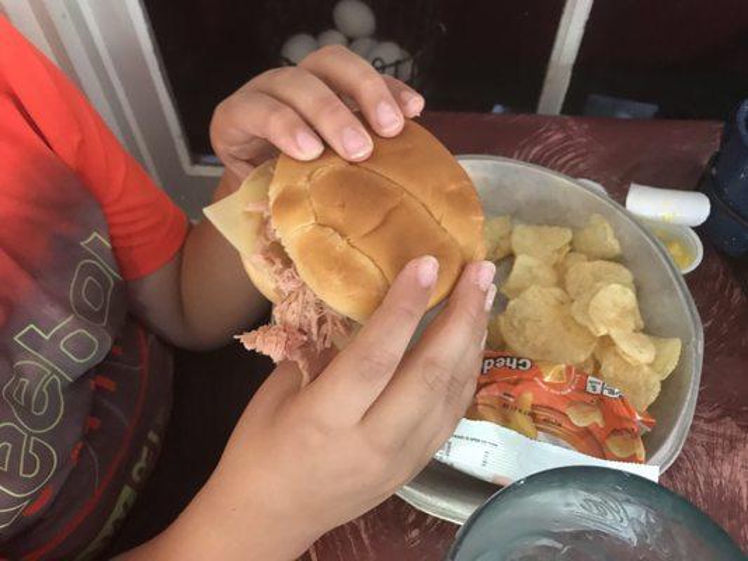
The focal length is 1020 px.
What's the depth of the sandwich at (x=354, y=239) in this frame? I need it in cm. No need to be exact.
46
What's the depth of the pile of potato chips at (x=577, y=306) in this frame? I need it in cm. No need to be exact.
56
How much jaw opening does the sandwich at (x=354, y=239) require? I need it in cm. No need to be exact.
9
